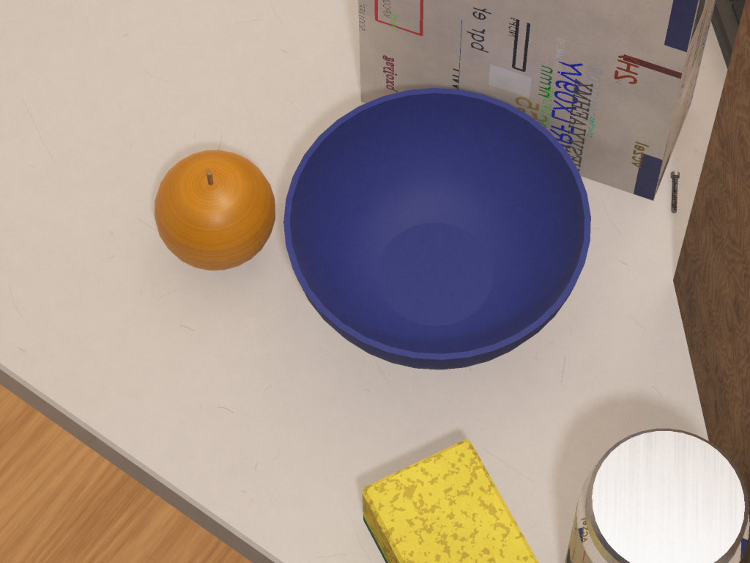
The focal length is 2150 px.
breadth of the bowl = 15 centimetres
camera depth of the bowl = 109 centimetres
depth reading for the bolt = 109 centimetres
